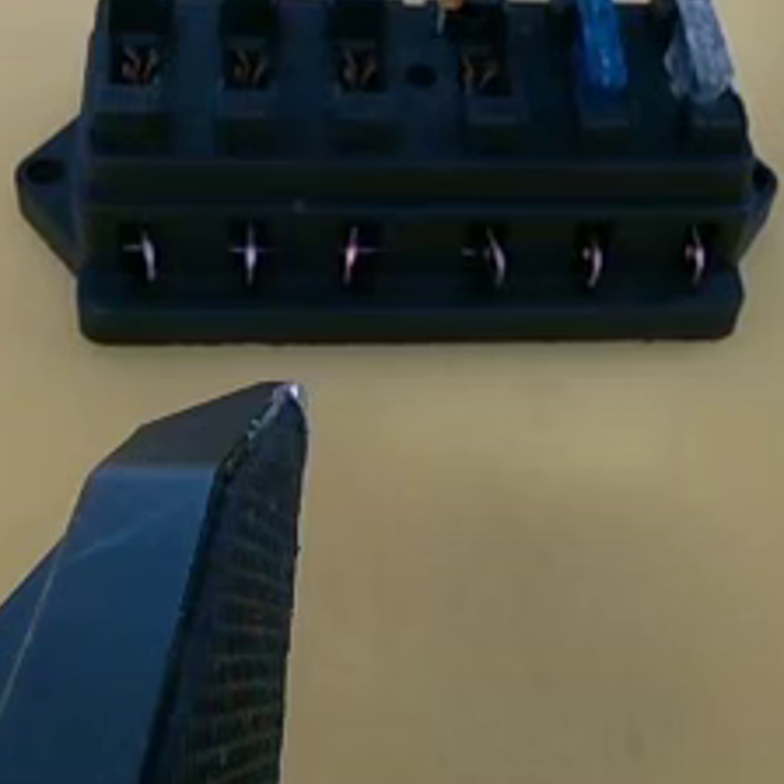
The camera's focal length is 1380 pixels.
Query: What's the distance to the black fuse box at (334, 166) from the camera position? Roughly is fine.
Result: 185 mm.
Query: What would you say the width of the black fuse box at (334, 166) is? Roughly is fine.
Result: 50 mm.
Query: What is the longest dimension of the black fuse box at (334, 166)? Roughly is fine.
Result: 106 mm.
